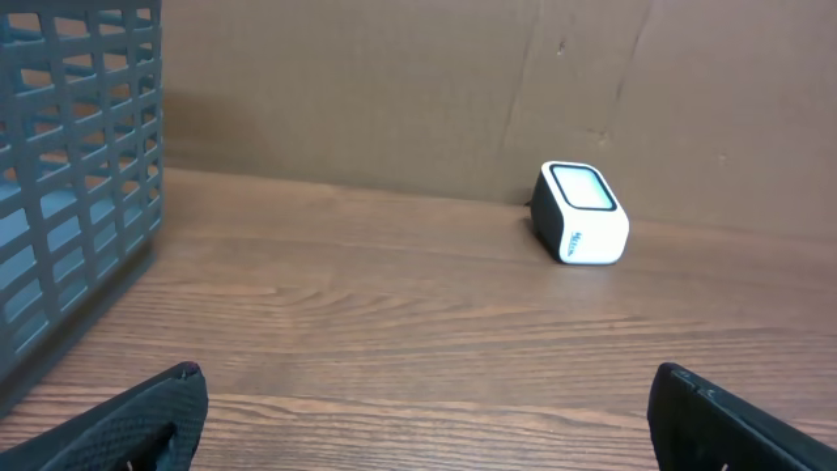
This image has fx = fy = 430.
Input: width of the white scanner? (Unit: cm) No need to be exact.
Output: approximately 12cm
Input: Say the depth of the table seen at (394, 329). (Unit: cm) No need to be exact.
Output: approximately 37cm
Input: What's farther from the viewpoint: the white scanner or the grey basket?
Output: the white scanner
